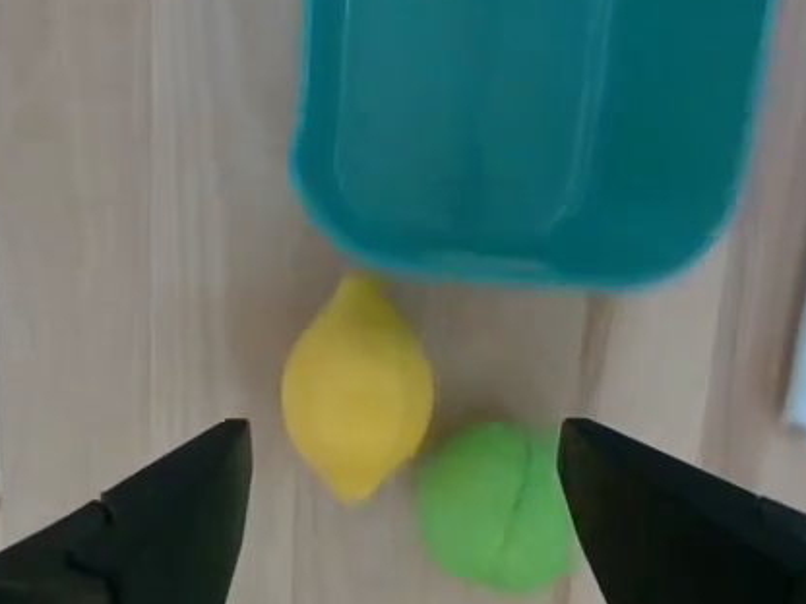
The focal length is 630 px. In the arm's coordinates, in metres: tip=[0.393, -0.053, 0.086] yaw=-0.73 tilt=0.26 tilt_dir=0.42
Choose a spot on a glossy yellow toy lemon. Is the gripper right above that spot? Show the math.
Glossy yellow toy lemon: at (359, 384)
Going straight down, the gripper lands at: (369, 390)
Gap right in the picture ≈ -0.002 m
Gap up in the picture ≈ 0.002 m
Picture right, in the arm's axes = (cos(yaw), sin(yaw)) = (cos(-0.73), sin(-0.73)) = (0.745, -0.667)
Picture up, in the arm's axes = (-sin(yaw), cos(yaw)) = (0.667, 0.745)
Move = gap right × picture right + gap up × picture up = -0.002 × (0.745, -0.667) + 0.002 × (0.667, 0.745) = (0.000, 0.003) m
Target = tip + move = (0.393, -0.053) + (0.000, 0.003) = (0.393, -0.050) m
Length of the move = √(0.000² + 0.003²) = 0.003 m
Lined up (within 0.02 m)? 0.003 < 0.02, so yes
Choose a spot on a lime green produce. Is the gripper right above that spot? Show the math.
Lime green produce: at (493, 510)
Going straight down, the gripper lands at: (369, 390)
Gap right in the picture ≈ 0.035 m
Gap up in the picture ≈ -0.035 m
Picture right, in the arm's axes = (cos(yaw), sin(yaw)) = (cos(-0.73), sin(-0.73)) = (0.745, -0.667)
Picture up, in the arm's axes = (-sin(yaw), cos(yaw)) = (0.667, 0.745)
Move = gap right × picture right + gap up × picture up = 0.035 × (0.745, -0.667) + (-0.035) × (0.667, 0.745) = (0.003, -0.049) m
Target = tip + move = (0.393, -0.053) + (0.003, -0.049) = (0.396, -0.102) m
Length of the move = √(0.003² + (-0.049)²) = 0.049 m
Lined up (within 0.02 m)? 0.049 ≥ 0.02, so no
